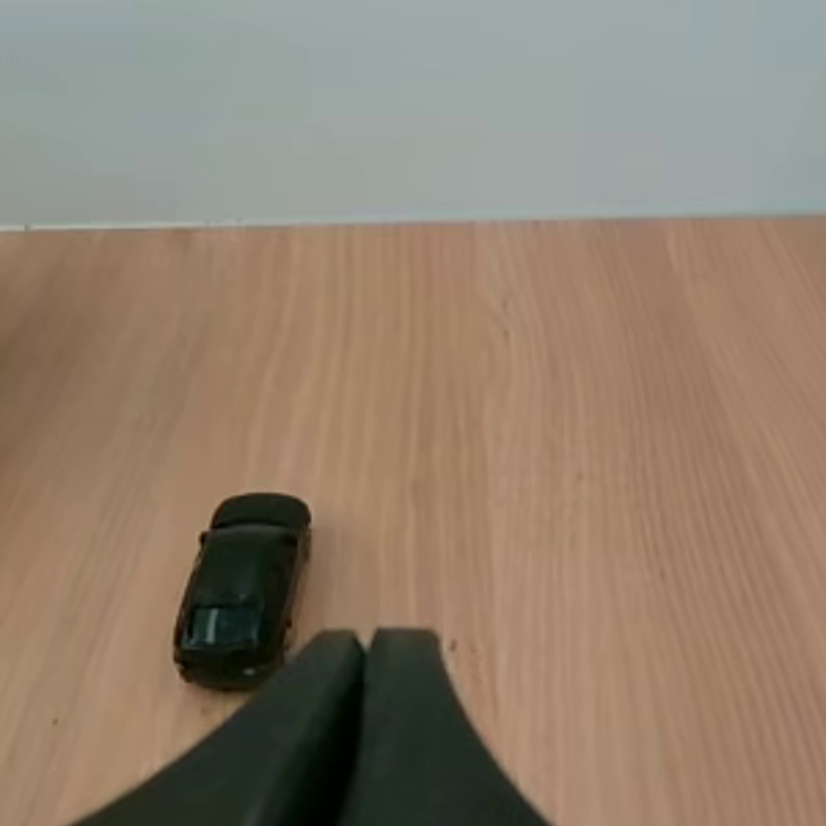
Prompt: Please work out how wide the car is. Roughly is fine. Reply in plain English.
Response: The car is roughly 1 inch across.

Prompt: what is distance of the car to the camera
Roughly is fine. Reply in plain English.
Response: The car lies at roughly 11 inches from the camera.

